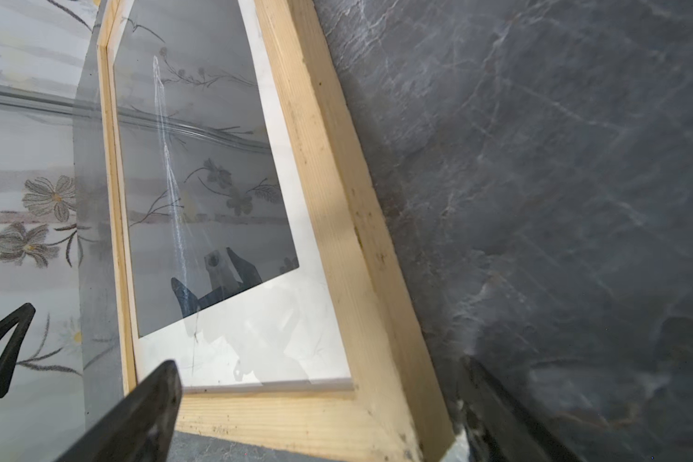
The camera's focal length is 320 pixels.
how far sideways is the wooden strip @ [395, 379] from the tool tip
26mm to the right
